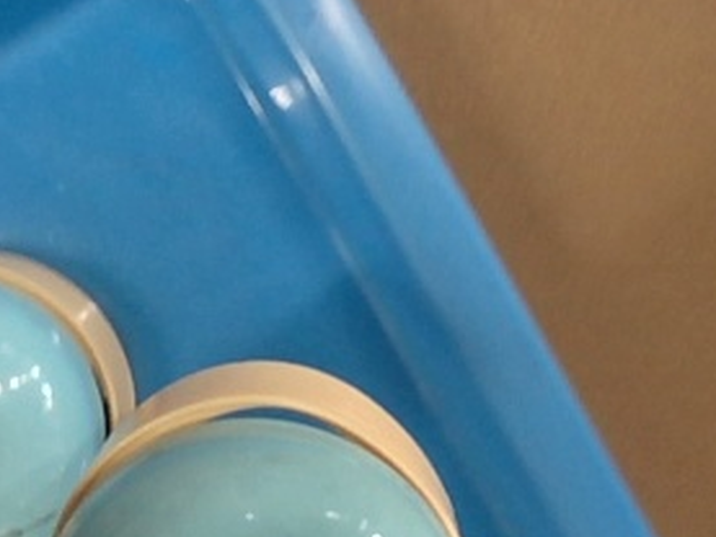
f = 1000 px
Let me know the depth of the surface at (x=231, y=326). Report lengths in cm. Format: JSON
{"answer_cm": 20.3}

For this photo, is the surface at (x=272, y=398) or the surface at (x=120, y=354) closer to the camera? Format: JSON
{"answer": "surface at (x=272, y=398)"}

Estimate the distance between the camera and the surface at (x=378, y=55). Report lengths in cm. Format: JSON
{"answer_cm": 16.8}

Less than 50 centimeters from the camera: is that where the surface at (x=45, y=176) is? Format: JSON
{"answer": true}

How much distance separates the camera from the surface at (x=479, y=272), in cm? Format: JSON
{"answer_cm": 17.3}

